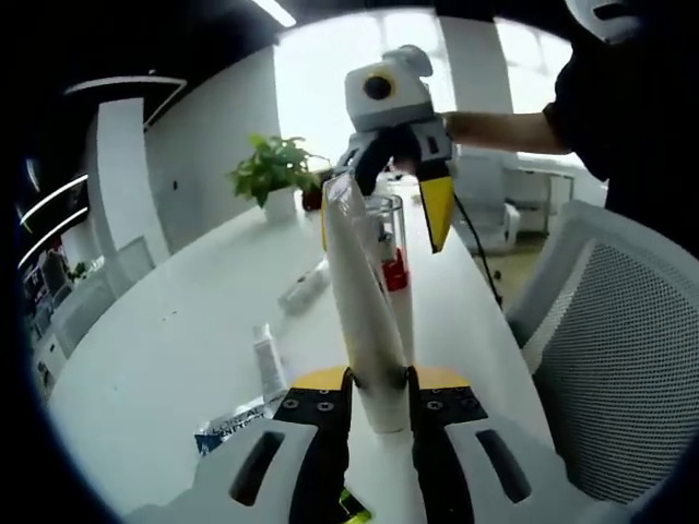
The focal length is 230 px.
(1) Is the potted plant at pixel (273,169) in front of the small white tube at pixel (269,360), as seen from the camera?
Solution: No.
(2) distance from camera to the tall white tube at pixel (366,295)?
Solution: Approx. 77 millimetres.
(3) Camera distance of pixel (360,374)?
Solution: Approx. 97 millimetres.
